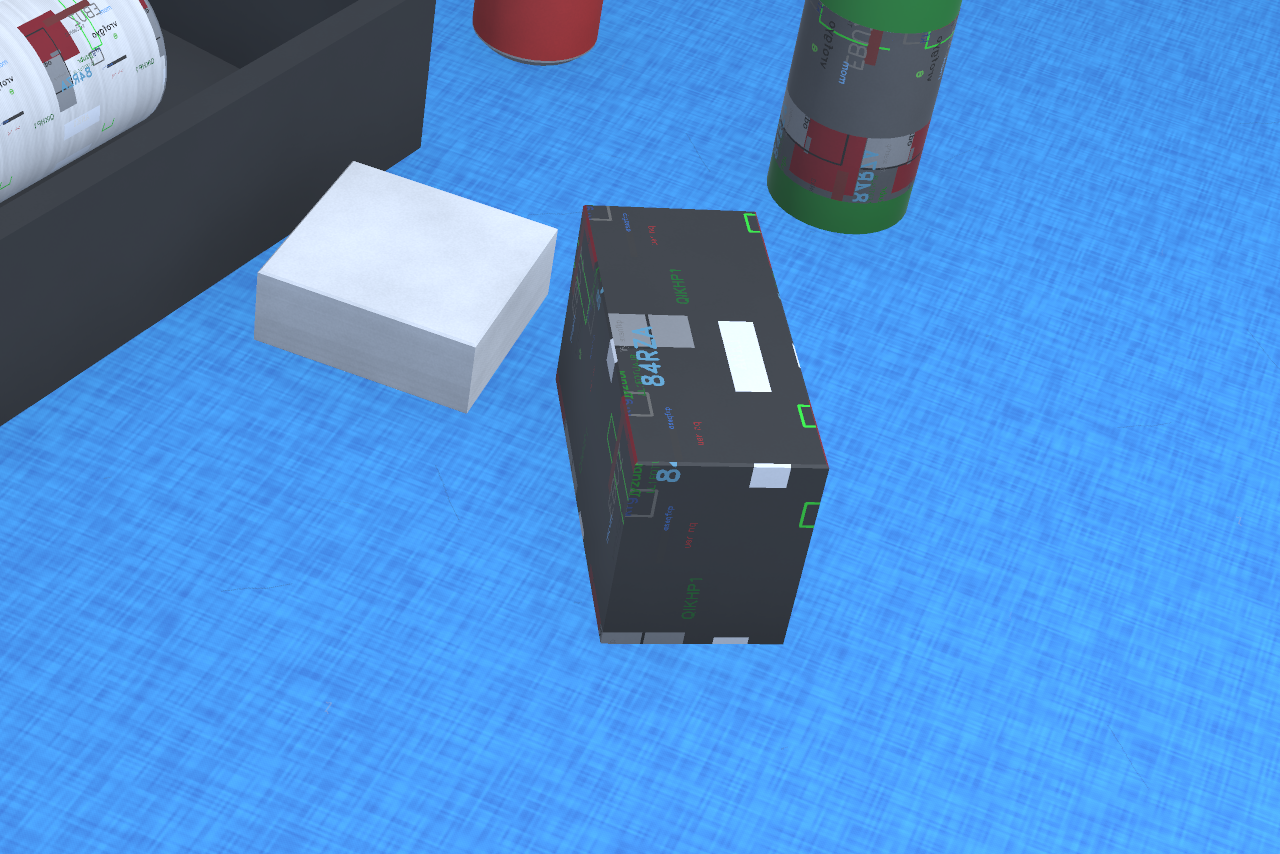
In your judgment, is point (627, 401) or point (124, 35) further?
point (124, 35)

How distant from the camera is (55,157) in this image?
2.848ft

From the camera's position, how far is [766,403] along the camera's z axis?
2.445 ft

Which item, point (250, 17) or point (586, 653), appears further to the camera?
point (250, 17)

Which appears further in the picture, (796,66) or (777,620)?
(796,66)

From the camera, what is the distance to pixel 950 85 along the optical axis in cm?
105.0

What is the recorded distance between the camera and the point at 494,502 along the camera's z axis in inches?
31.80

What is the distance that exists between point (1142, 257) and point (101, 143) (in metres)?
0.406

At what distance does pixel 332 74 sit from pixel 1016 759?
0.344 meters

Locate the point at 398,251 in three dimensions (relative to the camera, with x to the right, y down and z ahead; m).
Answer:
(-0.084, -0.061, 0.852)

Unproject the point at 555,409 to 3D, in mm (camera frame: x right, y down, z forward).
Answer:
(-29, -6, 848)

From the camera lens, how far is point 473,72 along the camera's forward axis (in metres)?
1.003

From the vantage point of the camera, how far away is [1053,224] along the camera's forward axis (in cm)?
98.1

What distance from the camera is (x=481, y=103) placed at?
987mm

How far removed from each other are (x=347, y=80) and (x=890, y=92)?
0.661ft

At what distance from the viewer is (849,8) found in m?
0.895

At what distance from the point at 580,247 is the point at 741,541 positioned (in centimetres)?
12.9
